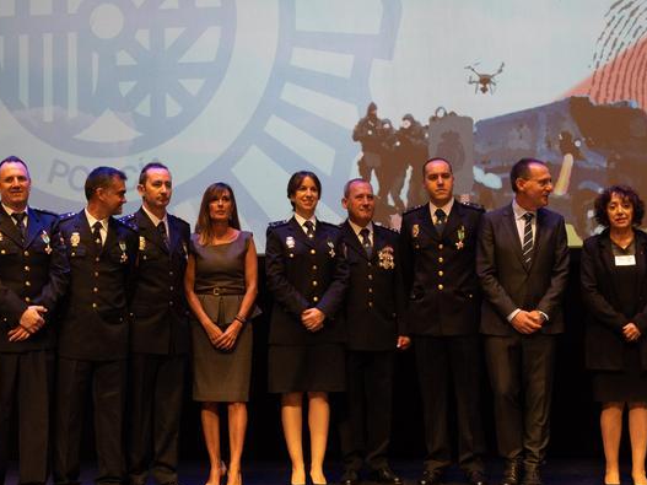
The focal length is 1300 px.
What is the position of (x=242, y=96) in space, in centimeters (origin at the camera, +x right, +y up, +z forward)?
(-41, 74, 657)

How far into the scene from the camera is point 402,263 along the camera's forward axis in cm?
606

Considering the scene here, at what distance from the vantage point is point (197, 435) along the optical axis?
7181 mm

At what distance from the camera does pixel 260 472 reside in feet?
21.4

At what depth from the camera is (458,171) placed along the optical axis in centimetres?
642

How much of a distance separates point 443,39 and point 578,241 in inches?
46.6

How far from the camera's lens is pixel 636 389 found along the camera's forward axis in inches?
226

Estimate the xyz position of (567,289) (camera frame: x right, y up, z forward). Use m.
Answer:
(1.27, -0.24, 6.90)

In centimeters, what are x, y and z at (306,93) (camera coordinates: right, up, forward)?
(-9, 74, 652)

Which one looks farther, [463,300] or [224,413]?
[224,413]

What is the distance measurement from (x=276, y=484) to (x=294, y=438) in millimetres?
343

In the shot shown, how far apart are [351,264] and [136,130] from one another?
1.41 m

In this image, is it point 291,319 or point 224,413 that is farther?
point 224,413

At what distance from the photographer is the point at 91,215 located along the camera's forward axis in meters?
5.45

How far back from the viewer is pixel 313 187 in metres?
5.86

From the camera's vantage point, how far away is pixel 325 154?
21.3 feet

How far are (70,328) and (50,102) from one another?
5.56ft

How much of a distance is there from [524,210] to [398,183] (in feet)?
2.68

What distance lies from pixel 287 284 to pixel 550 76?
171 centimetres

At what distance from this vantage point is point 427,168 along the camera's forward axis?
591cm
